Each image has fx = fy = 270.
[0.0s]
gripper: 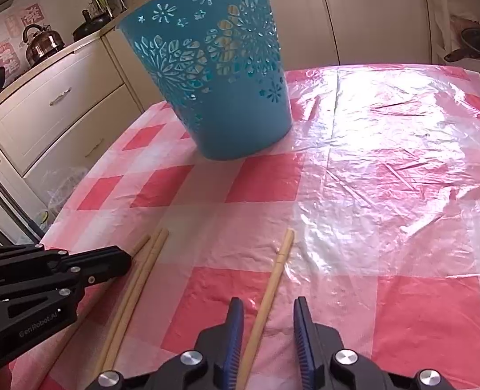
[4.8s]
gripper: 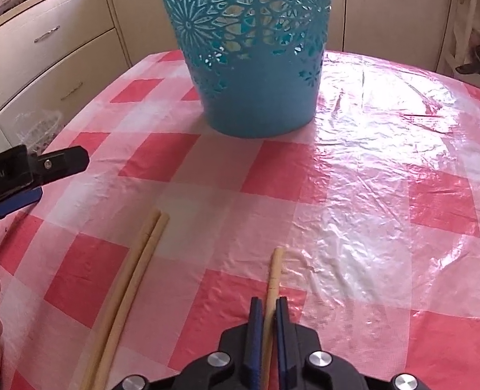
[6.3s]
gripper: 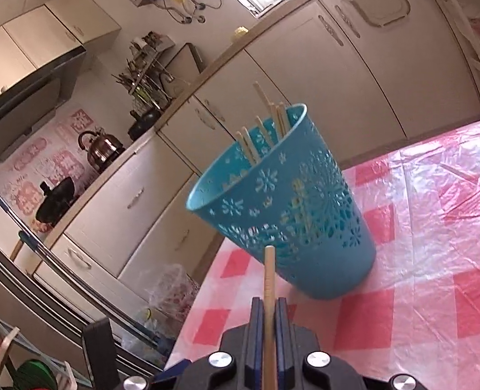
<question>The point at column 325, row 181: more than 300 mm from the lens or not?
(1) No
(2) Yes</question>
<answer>(1)</answer>
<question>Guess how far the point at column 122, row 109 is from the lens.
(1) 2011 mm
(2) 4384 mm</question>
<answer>(1)</answer>
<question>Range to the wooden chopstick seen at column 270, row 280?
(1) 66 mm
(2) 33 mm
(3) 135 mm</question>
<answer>(3)</answer>
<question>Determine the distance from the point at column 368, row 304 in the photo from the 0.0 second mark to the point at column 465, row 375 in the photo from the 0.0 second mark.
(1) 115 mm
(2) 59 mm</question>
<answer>(2)</answer>
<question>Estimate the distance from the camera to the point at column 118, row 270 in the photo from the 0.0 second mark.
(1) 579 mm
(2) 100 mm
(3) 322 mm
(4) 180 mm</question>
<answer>(4)</answer>
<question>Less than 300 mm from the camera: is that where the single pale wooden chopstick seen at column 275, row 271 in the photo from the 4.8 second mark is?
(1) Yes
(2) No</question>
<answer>(1)</answer>
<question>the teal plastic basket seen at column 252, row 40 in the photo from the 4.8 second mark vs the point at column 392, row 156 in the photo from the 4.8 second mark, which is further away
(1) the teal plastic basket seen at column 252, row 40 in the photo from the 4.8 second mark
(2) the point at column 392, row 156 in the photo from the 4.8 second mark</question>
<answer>(2)</answer>
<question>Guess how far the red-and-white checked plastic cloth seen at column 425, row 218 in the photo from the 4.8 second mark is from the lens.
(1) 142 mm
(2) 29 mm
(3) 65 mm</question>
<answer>(1)</answer>
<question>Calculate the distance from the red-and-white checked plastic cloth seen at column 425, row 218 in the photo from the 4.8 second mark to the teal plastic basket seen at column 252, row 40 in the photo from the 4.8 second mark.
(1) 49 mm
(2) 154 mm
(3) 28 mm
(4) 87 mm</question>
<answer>(2)</answer>
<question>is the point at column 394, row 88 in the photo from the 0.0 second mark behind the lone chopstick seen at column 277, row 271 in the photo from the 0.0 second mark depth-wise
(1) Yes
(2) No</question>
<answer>(1)</answer>
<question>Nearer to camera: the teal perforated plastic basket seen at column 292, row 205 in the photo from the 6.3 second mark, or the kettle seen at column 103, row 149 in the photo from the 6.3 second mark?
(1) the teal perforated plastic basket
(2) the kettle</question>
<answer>(1)</answer>
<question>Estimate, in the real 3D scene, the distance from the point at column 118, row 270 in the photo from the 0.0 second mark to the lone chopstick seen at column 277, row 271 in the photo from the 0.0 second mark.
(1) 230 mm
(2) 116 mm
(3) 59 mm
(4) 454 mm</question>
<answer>(2)</answer>
